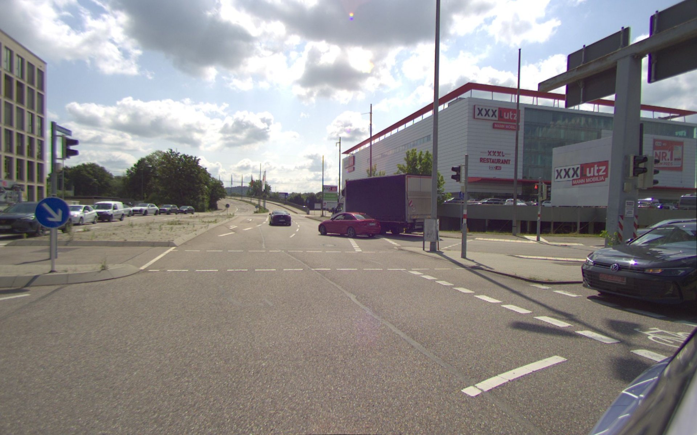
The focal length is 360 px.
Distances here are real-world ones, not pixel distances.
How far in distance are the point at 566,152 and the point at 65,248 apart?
29377 mm

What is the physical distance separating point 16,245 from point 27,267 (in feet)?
16.9

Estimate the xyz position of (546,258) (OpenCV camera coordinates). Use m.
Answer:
(6.85, 1.48, 12.17)

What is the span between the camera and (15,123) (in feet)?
164

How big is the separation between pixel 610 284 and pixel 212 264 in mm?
9010

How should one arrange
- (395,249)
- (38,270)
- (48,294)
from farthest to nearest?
(395,249), (38,270), (48,294)

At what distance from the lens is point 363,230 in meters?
19.8

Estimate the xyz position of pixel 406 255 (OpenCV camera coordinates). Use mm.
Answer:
(2284, 1458, 13103)

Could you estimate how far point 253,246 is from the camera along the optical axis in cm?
1428

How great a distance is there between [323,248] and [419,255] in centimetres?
383

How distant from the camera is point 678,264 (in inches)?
221

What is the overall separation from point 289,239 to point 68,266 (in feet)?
32.9

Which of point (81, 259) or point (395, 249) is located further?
point (395, 249)

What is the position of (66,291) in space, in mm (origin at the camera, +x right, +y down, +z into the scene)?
(-4900, 1341, 6373)

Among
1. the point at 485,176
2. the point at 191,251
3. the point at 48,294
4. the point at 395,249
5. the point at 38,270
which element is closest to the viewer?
the point at 48,294

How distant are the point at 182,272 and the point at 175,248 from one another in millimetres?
4993

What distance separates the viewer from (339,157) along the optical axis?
5113 cm

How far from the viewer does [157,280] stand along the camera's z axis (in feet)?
24.5

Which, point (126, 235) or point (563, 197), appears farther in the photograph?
point (563, 197)

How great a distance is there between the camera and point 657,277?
576 cm

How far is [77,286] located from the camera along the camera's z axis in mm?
6743

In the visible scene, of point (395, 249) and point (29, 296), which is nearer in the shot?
point (29, 296)

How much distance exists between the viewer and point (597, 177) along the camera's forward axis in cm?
2345
